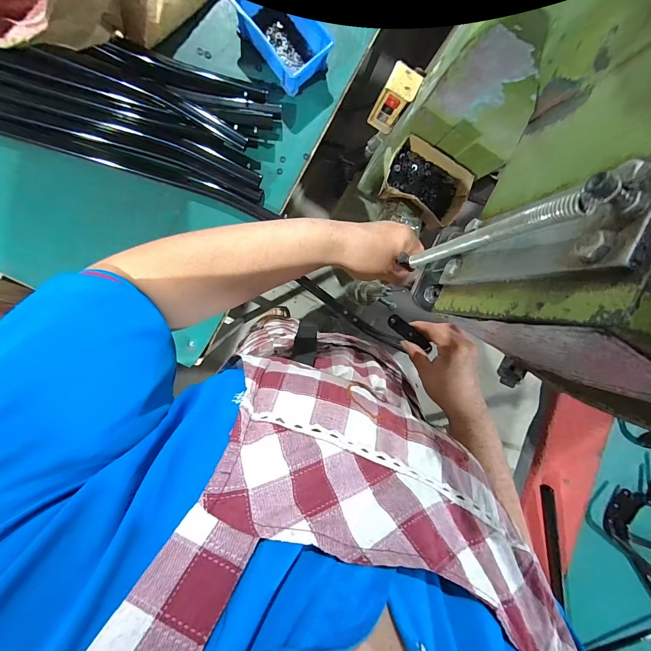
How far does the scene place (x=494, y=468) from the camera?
0.357 metres

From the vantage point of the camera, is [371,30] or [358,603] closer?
[358,603]

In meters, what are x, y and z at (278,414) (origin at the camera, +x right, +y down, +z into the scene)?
(-0.031, 0.059, 0.210)

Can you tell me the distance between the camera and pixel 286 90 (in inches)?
21.55

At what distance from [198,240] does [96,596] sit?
237 millimetres

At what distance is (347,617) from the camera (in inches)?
5.82

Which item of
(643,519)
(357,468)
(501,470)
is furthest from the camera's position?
(643,519)

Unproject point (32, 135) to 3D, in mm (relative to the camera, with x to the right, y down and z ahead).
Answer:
(-491, -319, 532)

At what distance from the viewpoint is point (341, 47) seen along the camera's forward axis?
572 millimetres

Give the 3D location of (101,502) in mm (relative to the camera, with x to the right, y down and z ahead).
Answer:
(-103, 81, 146)

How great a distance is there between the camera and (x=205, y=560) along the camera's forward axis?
0.474 ft

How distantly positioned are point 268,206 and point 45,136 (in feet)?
1.269

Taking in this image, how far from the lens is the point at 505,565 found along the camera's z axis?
0.201 m

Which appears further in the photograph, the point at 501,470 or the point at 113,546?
the point at 501,470

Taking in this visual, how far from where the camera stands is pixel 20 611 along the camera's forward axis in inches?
4.36

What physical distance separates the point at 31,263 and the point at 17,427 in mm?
520

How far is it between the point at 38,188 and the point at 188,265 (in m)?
0.468

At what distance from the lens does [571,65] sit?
18.6 cm

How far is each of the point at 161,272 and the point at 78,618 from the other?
0.212 m

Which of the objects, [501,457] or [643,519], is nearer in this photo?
[501,457]

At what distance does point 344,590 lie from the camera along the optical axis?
15.6 cm

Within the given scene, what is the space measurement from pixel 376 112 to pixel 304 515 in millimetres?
642

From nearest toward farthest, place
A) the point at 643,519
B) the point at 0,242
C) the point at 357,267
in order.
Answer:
the point at 357,267, the point at 0,242, the point at 643,519
